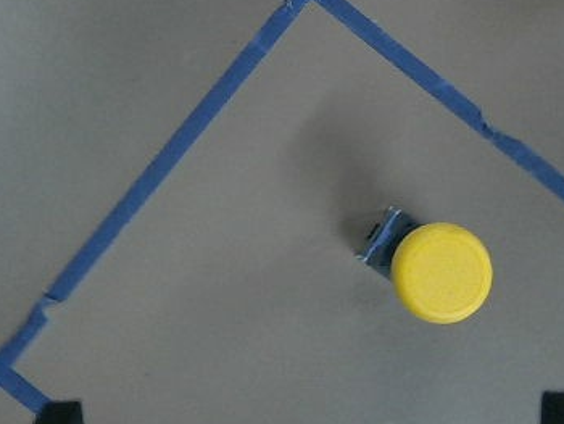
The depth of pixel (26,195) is 14 inches.
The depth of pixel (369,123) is 14 inches.
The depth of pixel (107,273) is 14 inches.
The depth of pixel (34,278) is 14 inches.
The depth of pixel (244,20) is 14 inches.
